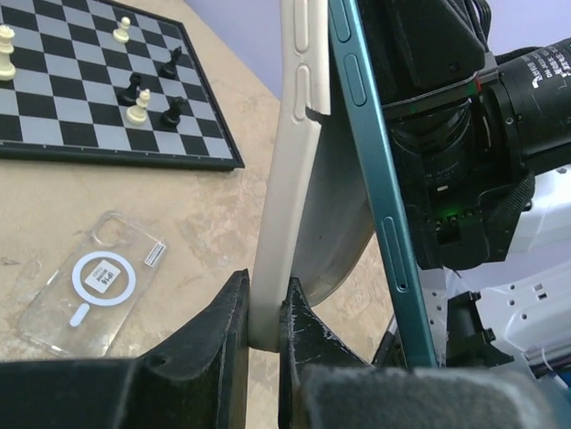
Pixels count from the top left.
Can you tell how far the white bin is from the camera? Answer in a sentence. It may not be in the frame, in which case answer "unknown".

unknown

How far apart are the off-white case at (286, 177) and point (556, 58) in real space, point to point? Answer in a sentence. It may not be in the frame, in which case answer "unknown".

The distance of the off-white case at (286, 177) from point (556, 58) is about 18.9 centimeters.

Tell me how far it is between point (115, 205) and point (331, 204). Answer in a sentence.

The Euclidean distance from point (115, 205) to point (331, 204) measures 35.2 centimeters.

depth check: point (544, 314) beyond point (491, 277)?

no

